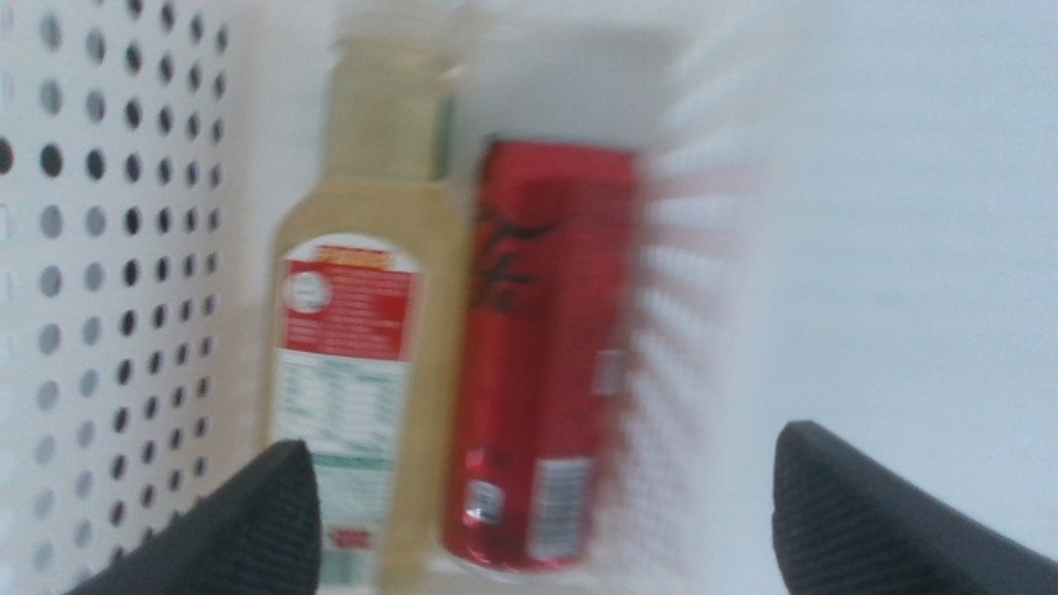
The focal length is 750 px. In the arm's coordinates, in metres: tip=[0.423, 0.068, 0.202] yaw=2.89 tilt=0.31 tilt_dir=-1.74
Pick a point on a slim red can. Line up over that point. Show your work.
Slim red can: pixel (546, 349)
Spot straight below the gripper: (555, 371)
Offset right in the picture ~ -0.002 m
Offset up in the picture ~ 0.008 m
Picture right, in the arm's axes = (cos(yaw), sin(yaw)) = (cos(2.89), sin(2.89)) = (-0.969, 0.249)
Picture up, in the arm's axes = (-sin(yaw), cos(yaw)) = (-0.249, -0.969)
Move = offset right * picture right + offset up * picture up = -0.002 * (-0.969, 0.249) + 0.008 * (-0.249, -0.969) = (0.000, -0.008) m
Goal = tip + move = (0.423, 0.068) + (0.000, -0.008) = (0.423, 0.060) m
Distance to move = sqrt(0.000**2 + (-0.008)**2) = 0.008 m
Already lined up (within 0.02 m)? 0.008 < 0.02, so yes
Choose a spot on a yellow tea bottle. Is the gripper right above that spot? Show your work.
Yellow tea bottle: pixel (356, 314)
Spot straight below the gripper: (555, 371)
Offset right in the picture ~ -0.057 m
Offset up in the picture ~ 0.022 m
Picture right, in the arm's axes = (cos(yaw), sin(yaw)) = (cos(2.89), sin(2.89)) = (-0.969, 0.249)
Picture up, in the arm's axes = (-sin(yaw), cos(yaw)) = (-0.249, -0.969)
Move = offset right * picture right + offset up * picture up = -0.057 * (-0.969, 0.249) + 0.022 * (-0.249, -0.969) = (0.050, -0.036) m
Goal = tip + move = (0.423, 0.068) + (0.050, -0.036) = (0.473, 0.032) m
Distance to move = sqrt(0.050**2 + (-0.036)**2) = 0.062 m
Lined up (within 0.02 m)? 0.062 >= 0.02, so no
